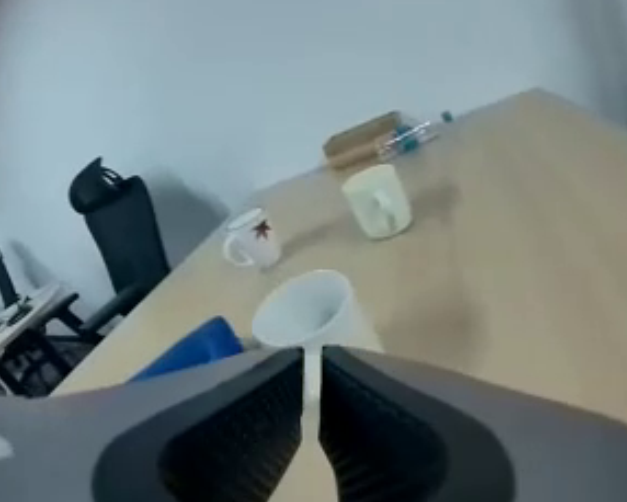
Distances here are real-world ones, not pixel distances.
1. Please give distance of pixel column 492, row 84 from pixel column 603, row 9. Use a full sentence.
The direct distance between pixel column 492, row 84 and pixel column 603, row 9 works out to 15.2 inches.
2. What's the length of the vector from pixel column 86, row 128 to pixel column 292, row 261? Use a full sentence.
Between pixel column 86, row 128 and pixel column 292, row 261, the distance is 52.0 inches.
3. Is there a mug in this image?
yes
